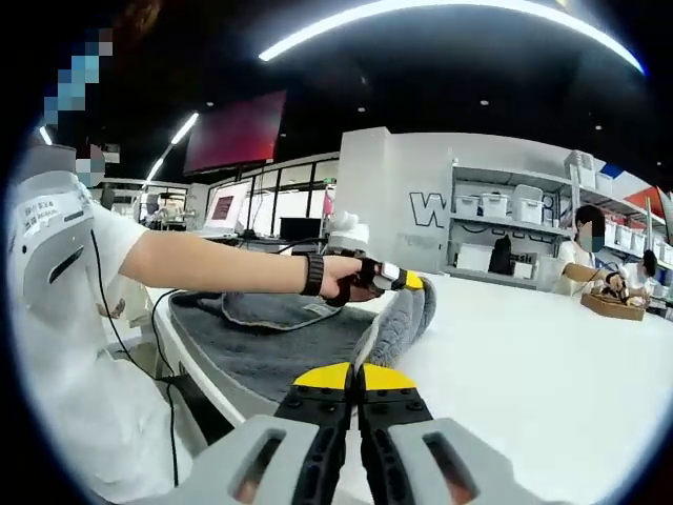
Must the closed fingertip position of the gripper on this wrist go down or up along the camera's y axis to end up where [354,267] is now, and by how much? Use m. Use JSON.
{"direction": "up", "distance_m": 0.049}

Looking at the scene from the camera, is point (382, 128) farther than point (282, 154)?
No

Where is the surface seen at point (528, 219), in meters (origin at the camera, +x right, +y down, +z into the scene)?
(1.750, -0.433, 1.611)

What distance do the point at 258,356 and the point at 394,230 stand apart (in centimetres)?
288.2

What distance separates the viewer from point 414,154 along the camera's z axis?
2741 millimetres

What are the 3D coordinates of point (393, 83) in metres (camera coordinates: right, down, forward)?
(0.507, -2.039, 1.861)

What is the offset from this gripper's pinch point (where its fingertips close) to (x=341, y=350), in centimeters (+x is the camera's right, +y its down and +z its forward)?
(-2.2, 6.2, 15.4)

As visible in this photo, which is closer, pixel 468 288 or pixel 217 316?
pixel 217 316

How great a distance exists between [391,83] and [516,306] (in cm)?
254.4

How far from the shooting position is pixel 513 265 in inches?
77.72

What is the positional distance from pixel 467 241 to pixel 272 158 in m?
2.504

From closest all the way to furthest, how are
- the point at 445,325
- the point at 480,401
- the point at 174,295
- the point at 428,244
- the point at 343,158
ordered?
the point at 480,401, the point at 174,295, the point at 445,325, the point at 428,244, the point at 343,158

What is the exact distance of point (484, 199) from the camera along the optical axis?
1.850m

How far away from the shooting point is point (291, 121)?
2.867m

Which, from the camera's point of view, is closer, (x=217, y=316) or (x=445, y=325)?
(x=217, y=316)

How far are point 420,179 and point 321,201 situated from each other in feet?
6.795

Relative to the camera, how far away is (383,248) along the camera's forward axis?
2925 mm

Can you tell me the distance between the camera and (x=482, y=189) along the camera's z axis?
7.601 feet

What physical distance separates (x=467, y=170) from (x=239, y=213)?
226.8cm

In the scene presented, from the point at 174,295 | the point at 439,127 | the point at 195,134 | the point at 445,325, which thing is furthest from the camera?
the point at 439,127

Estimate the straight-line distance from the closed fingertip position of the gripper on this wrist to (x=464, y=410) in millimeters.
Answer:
143

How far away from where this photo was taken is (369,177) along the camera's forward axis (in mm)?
2908

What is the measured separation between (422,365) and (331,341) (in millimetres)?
133

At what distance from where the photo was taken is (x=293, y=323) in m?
0.346

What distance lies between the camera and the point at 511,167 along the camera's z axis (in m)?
2.110

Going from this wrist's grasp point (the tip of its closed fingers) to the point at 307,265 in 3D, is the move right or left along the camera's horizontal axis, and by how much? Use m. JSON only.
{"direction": "left", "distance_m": 0.068}

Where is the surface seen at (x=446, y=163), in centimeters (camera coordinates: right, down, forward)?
(130.5, -134.2, 255.5)
